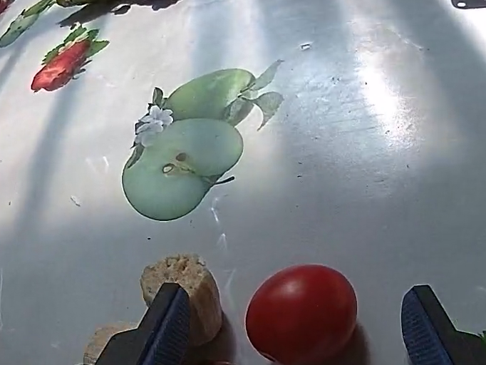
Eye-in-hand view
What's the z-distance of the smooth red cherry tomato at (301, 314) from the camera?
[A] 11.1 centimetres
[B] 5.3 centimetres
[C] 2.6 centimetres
[A]
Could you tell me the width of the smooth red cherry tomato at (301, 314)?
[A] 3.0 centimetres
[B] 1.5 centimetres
[A]
